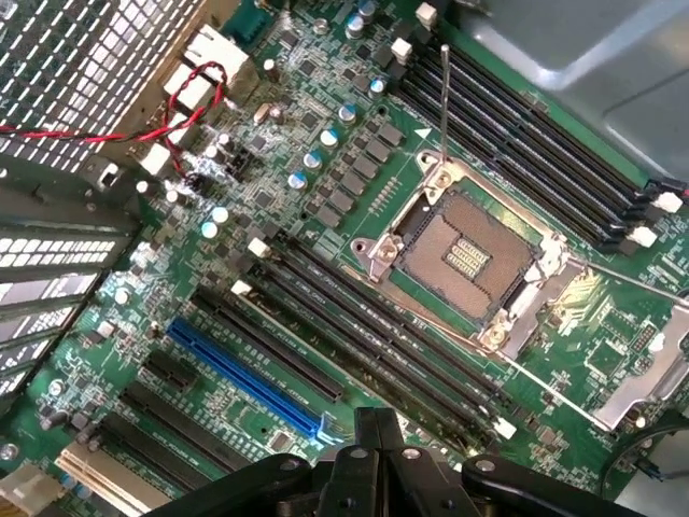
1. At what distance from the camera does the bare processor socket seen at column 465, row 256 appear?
219 millimeters
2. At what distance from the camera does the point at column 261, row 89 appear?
216 millimeters
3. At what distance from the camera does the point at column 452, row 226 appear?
217 millimeters
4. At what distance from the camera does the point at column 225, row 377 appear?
210 millimeters
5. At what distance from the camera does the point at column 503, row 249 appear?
218 millimeters
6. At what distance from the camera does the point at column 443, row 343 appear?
222 millimeters
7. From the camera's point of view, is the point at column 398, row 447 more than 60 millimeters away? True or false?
true
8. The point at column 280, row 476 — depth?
94 millimeters
